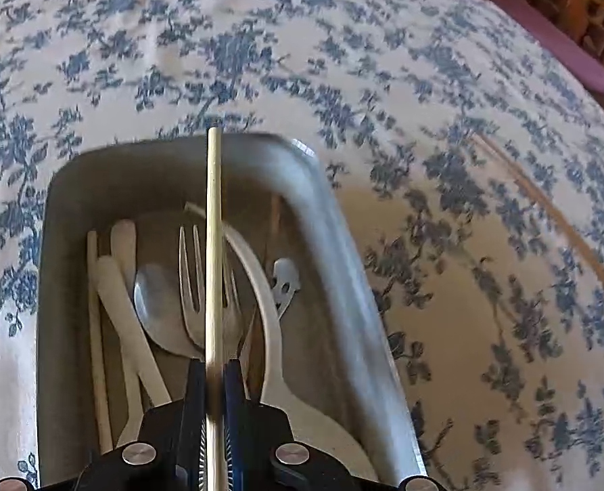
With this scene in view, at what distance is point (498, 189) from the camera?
30.0 centimetres

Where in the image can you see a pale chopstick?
(214, 242)

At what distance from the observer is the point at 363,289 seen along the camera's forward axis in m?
0.157

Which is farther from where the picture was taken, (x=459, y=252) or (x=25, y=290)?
(x=459, y=252)

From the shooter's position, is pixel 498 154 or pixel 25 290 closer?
pixel 25 290

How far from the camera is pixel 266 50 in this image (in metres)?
0.344

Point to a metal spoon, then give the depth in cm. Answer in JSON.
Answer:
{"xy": [157, 302], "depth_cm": 17.4}

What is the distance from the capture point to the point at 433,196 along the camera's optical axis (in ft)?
0.904

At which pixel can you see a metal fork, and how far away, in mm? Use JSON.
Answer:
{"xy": [191, 275], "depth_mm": 194}

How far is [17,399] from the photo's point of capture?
14.7 cm

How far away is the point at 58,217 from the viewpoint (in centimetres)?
15.6

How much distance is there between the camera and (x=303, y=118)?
0.962ft

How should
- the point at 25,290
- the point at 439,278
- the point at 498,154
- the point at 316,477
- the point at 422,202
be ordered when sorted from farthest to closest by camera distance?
1. the point at 498,154
2. the point at 422,202
3. the point at 439,278
4. the point at 25,290
5. the point at 316,477

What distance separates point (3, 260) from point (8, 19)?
1.161 ft

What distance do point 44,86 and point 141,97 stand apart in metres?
0.090

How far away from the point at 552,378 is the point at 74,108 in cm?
37.1

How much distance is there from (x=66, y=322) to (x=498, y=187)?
30.4 cm

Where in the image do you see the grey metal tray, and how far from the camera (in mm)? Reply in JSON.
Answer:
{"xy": [358, 282], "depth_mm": 160}

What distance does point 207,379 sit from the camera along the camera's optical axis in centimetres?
11.0

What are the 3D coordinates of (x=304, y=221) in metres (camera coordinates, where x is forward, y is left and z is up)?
(0.218, -0.002, 0.013)

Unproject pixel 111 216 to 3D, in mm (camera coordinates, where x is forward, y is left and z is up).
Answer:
(199, 97, 16)
